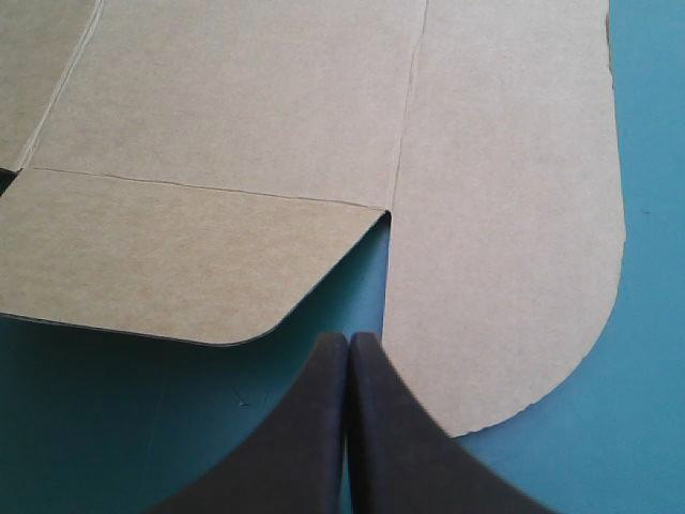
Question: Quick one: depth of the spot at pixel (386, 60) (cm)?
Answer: Roughly 26.3 centimeters.

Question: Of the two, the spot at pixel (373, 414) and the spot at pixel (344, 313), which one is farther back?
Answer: The spot at pixel (344, 313) is deeper.

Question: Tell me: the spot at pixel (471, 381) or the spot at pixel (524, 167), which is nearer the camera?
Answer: The spot at pixel (471, 381), I think.

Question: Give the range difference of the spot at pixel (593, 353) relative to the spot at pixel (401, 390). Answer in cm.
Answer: Approximately 11.4 centimeters.

